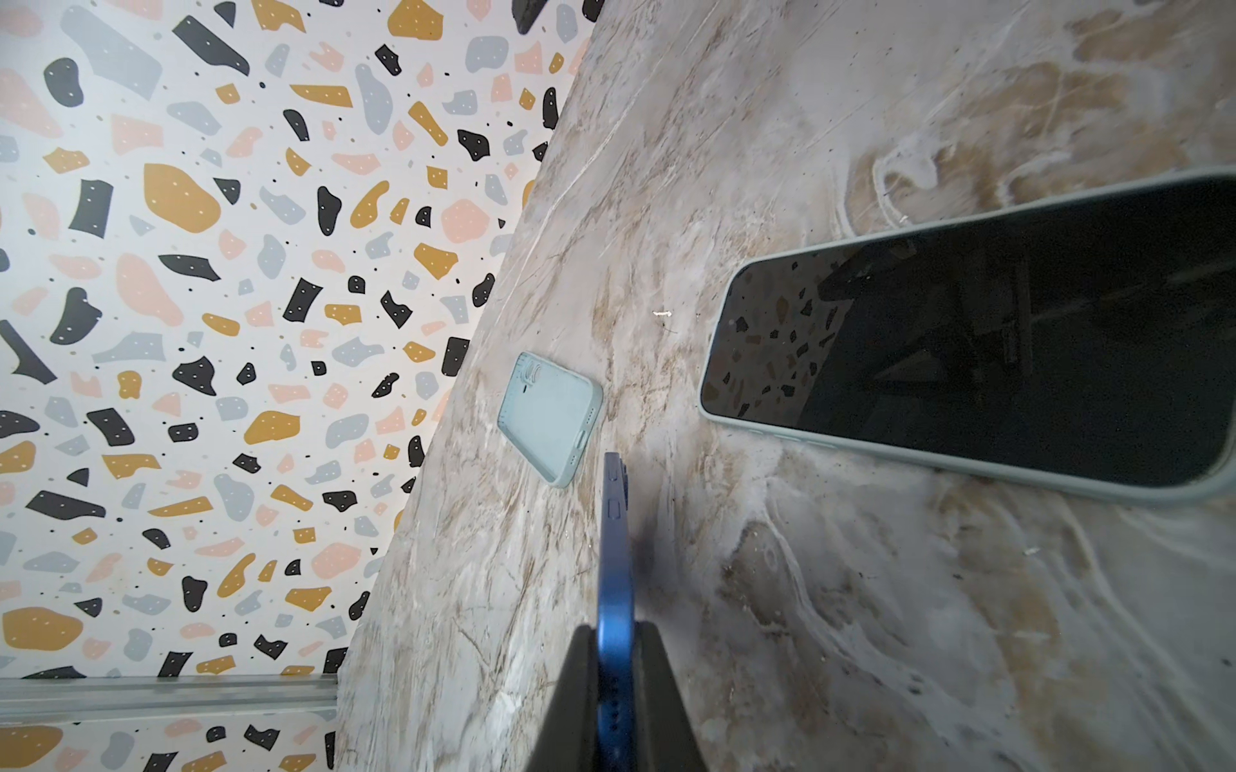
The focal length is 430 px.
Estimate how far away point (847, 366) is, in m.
0.156
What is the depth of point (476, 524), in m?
0.399
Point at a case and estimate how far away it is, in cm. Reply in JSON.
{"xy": [551, 403], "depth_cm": 34.0}
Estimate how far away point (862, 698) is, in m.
0.131
